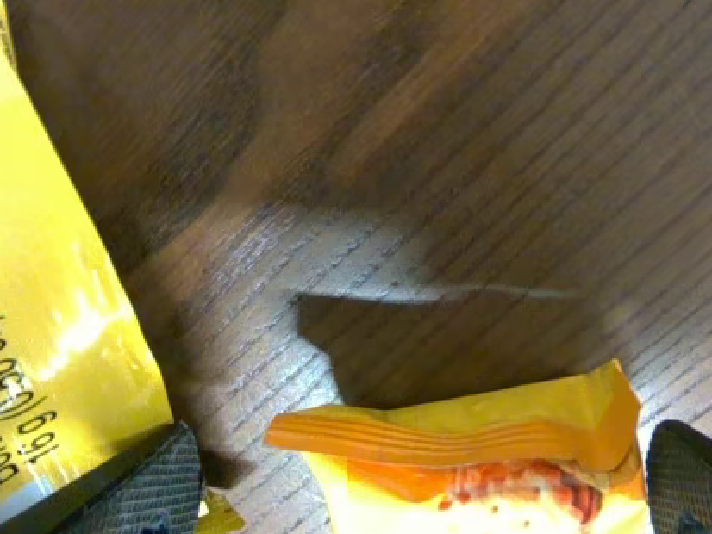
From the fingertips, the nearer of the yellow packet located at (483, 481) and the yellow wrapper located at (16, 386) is the yellow packet.
